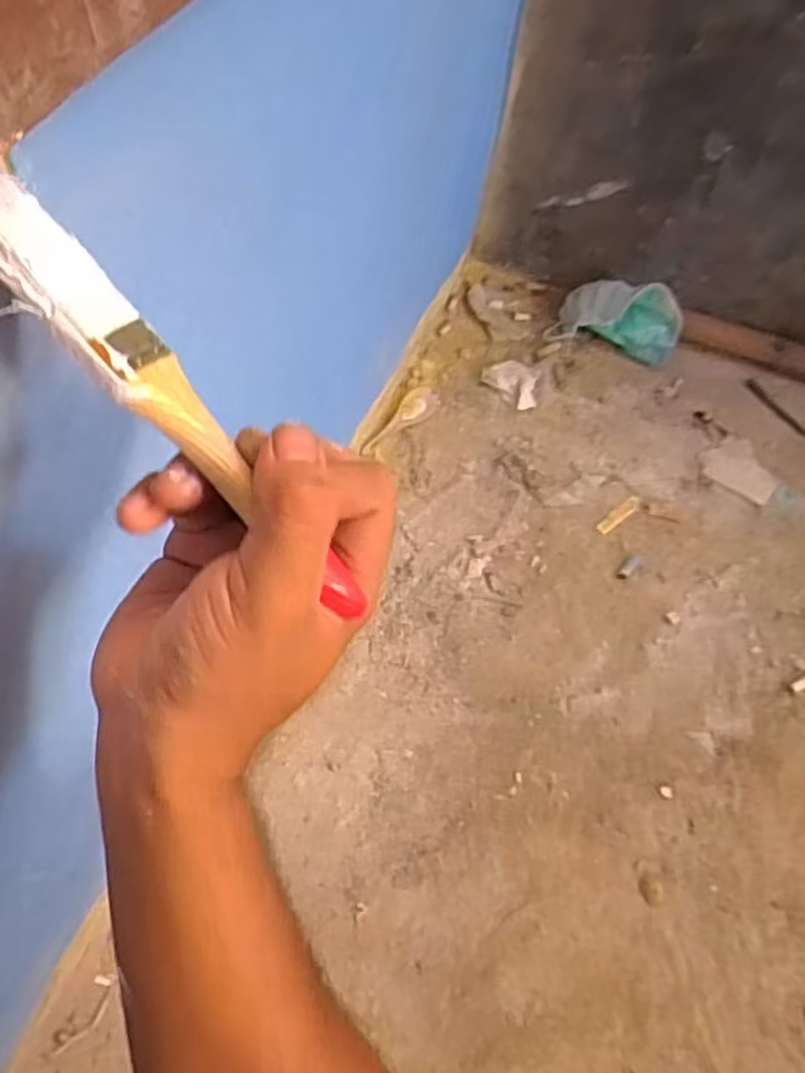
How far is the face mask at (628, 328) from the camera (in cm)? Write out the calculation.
Opposite edges: (557, 323), (683, 323)
Real size ≈ 14.7 cm
Size in pixels = 683 - 557 = 126 px
Focal length ≈ 780 px
Depth = focal length × real size / size in pixels = 780 × 14.7 / 126 = 91.0 cm
